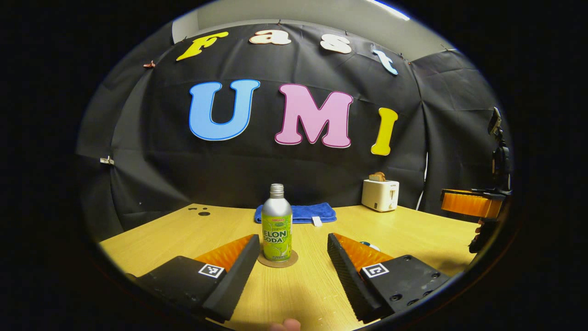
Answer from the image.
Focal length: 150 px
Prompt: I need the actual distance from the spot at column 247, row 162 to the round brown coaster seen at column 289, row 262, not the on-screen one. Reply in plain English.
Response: The spot at column 247, row 162 and the round brown coaster seen at column 289, row 262 are 44.2 centimetres apart.

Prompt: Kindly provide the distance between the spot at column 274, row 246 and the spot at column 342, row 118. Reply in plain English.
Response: Going straight from the spot at column 274, row 246 to the spot at column 342, row 118 covers 61.9 centimetres.

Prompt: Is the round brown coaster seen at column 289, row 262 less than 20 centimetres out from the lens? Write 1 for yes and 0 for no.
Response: 0

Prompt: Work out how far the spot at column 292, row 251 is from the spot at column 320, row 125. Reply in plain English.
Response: The distance separating the spot at column 292, row 251 and the spot at column 320, row 125 is roughly 53.6 centimetres.

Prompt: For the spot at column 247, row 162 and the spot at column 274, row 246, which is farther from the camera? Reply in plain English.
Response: Of the spot at column 247, row 162 and the spot at column 274, row 246, the one with the larger depth is the spot at column 247, row 162.

